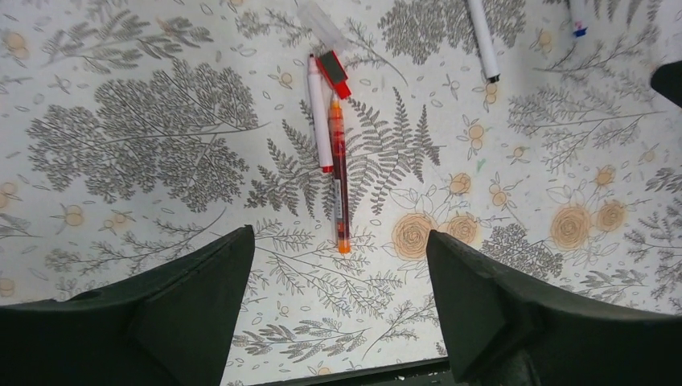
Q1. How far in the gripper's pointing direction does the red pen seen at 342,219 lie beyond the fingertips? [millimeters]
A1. 75 millimeters

